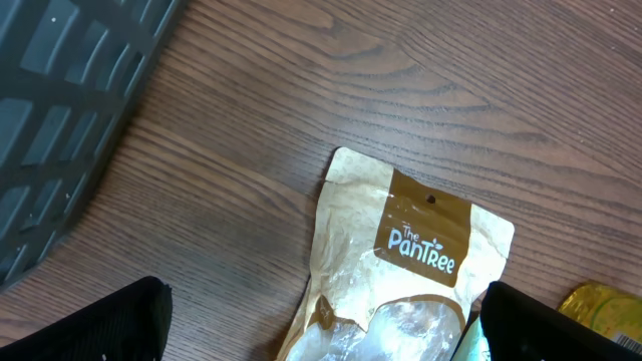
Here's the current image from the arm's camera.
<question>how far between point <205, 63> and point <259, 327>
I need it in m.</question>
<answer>0.194 m</answer>
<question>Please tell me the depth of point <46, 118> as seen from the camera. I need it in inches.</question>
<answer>5.5 in</answer>
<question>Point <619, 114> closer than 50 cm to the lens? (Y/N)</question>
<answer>Y</answer>
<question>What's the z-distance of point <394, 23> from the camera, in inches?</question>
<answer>9.1 in</answer>
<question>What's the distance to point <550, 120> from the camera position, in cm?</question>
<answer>25.0 cm</answer>
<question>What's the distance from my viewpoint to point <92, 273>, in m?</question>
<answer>0.227 m</answer>
